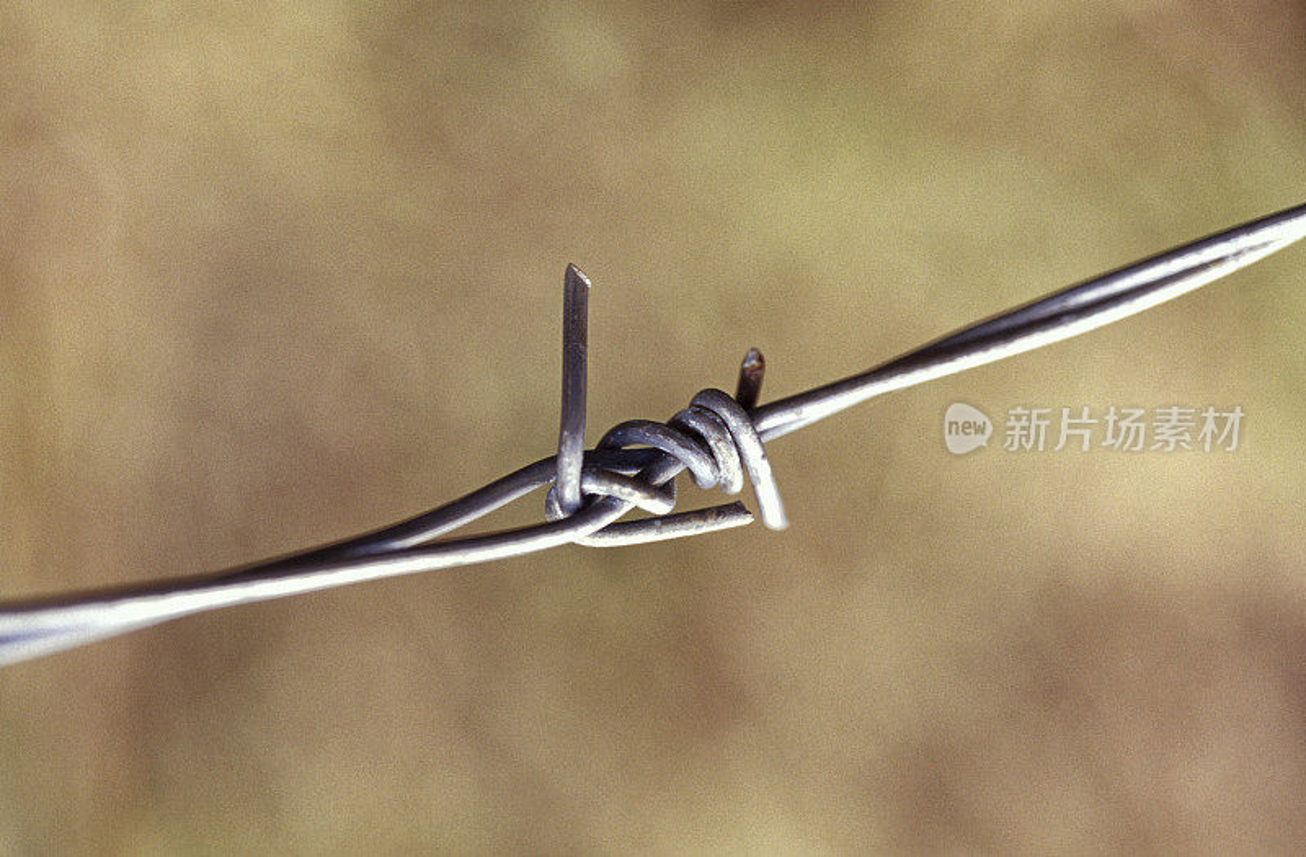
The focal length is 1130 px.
The span of the twisted wire knot near (679, 449) along its longest direction is 2.0 centimetres.
Relative to the camera, the twisted wire knot near (679, 449) sits at a depth of 10.2 centimetres.
